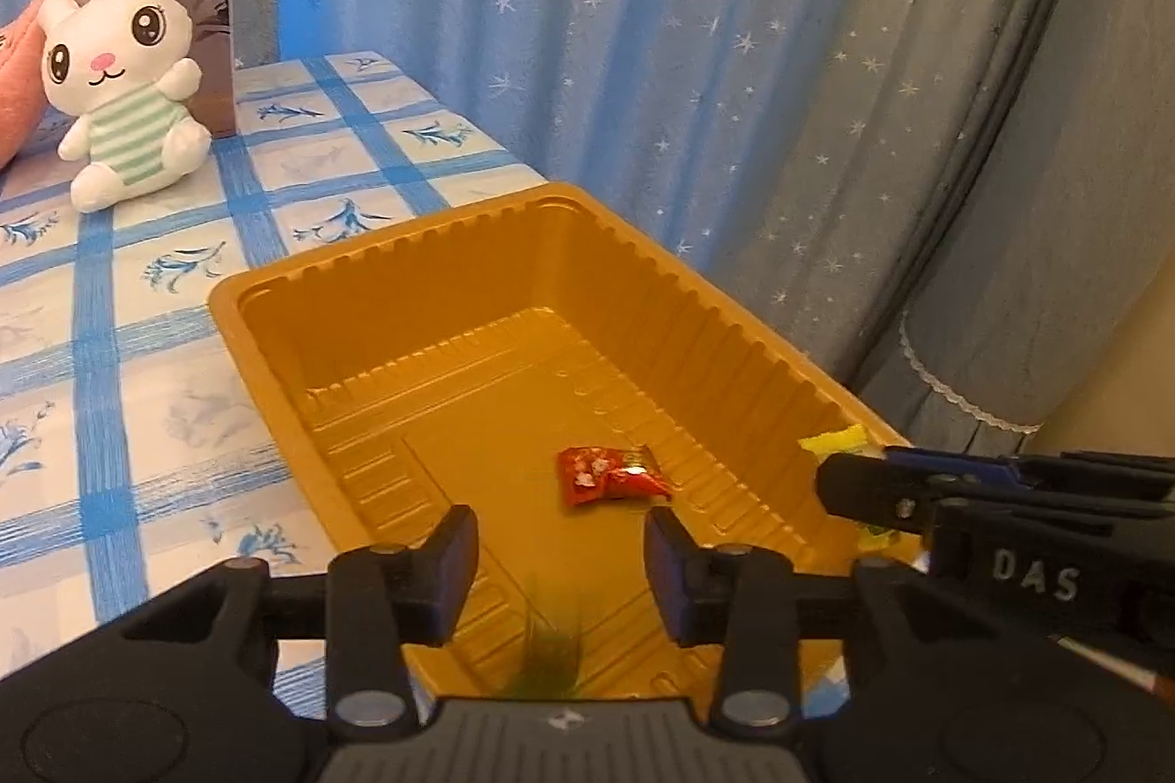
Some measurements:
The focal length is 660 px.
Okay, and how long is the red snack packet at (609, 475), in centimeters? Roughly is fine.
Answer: Estimated 4 cm.
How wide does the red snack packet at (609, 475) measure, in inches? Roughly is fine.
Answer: I'd say 1 in.
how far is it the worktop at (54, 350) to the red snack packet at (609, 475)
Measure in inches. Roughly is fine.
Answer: Close to 12 in.
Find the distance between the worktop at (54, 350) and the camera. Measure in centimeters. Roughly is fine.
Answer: Approximately 29 cm.
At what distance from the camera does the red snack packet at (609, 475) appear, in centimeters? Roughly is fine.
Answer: It's 28 cm away.
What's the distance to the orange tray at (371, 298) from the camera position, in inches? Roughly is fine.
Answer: Looks like 12 in.
